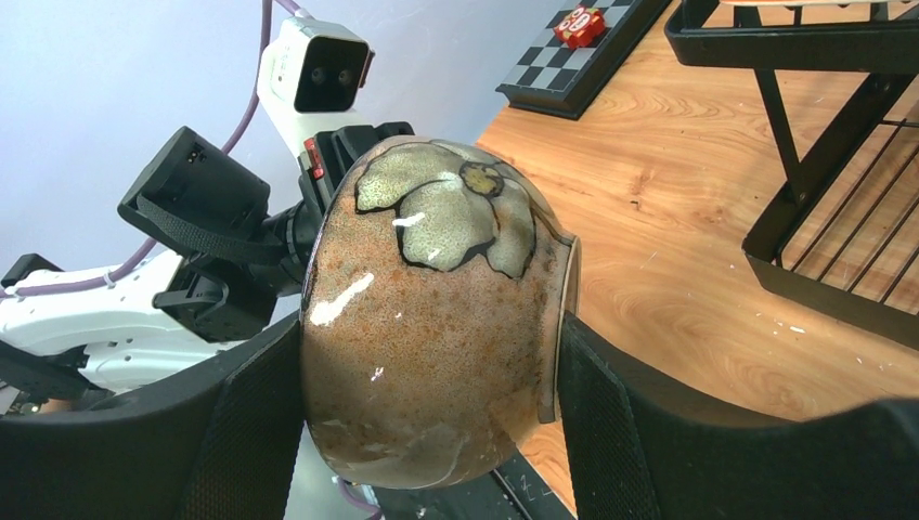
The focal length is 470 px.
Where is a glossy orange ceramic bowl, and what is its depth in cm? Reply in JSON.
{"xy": [441, 287], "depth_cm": 11.4}
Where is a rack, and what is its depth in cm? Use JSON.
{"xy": [831, 243], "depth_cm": 34.2}
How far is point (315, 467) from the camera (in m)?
0.580
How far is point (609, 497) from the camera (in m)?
0.092
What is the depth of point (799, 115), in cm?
40.9
